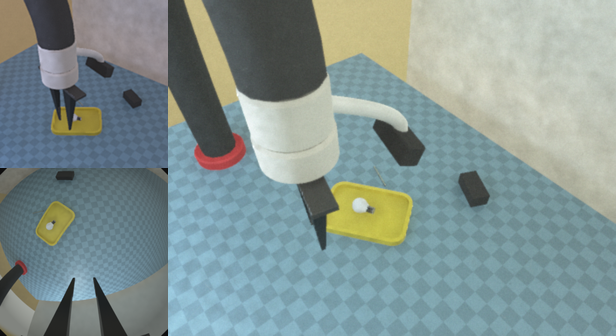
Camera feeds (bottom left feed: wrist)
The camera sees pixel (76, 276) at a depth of 31.3 cm.
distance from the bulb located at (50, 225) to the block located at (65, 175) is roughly 18.9 cm
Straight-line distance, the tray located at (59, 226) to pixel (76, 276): 22.7 cm.
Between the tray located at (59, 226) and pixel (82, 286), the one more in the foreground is the tray located at (59, 226).
